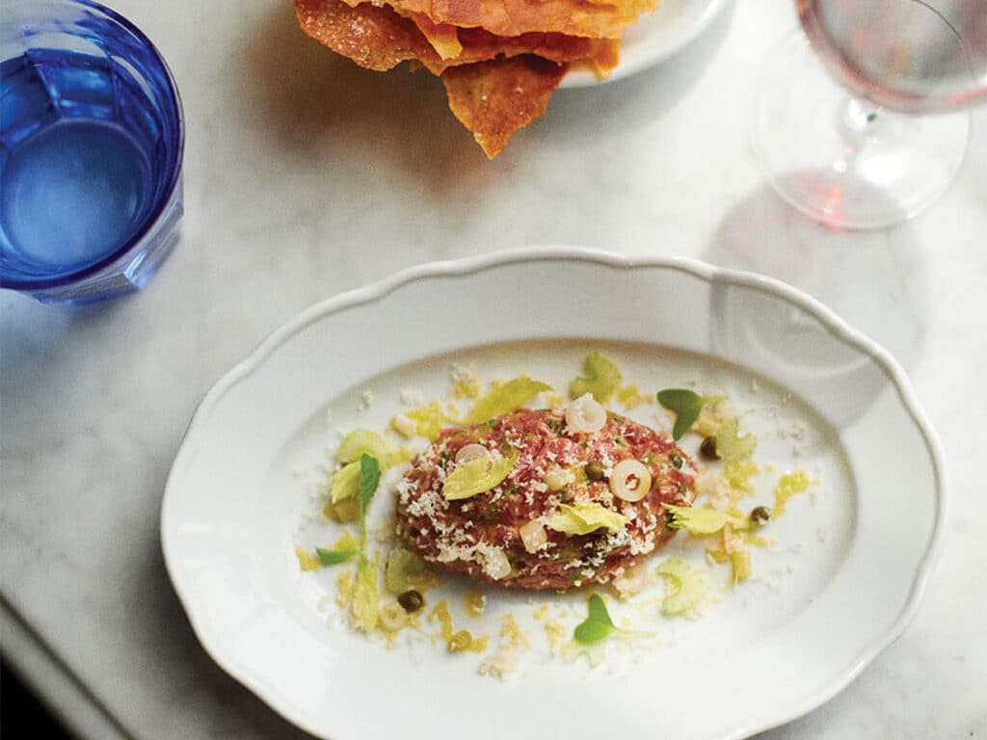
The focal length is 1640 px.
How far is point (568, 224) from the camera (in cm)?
61.7
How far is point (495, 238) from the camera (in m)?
0.617
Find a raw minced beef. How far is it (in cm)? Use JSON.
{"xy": [542, 498], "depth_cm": 57.6}
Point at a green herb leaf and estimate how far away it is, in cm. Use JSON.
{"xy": [505, 400], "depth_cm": 61.0}
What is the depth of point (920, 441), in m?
0.580
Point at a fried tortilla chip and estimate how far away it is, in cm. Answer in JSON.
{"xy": [500, 95], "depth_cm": 58.8}
